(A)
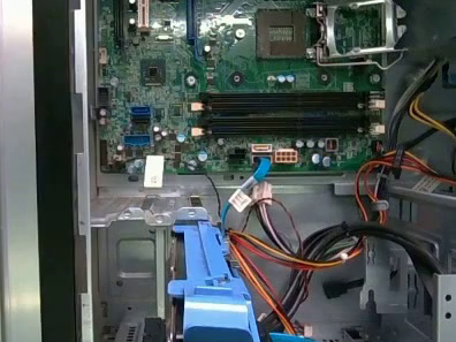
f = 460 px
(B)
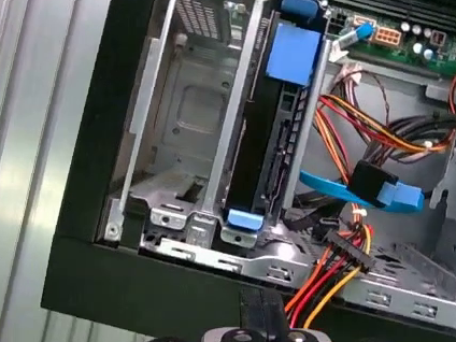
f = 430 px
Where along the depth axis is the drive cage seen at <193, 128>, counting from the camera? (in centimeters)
35.9

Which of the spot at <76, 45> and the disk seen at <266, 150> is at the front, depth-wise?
disk seen at <266, 150>

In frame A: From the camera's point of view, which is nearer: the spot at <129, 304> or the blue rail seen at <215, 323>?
blue rail seen at <215, 323>

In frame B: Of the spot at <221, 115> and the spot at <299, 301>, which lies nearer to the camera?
spot at <299, 301>

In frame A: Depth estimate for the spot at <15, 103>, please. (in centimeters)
39.1

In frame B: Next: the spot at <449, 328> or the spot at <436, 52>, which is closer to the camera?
spot at <449, 328>

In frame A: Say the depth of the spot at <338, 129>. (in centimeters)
40.0

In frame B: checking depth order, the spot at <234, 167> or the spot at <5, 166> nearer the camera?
spot at <234, 167>

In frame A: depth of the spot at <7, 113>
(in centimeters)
39.1

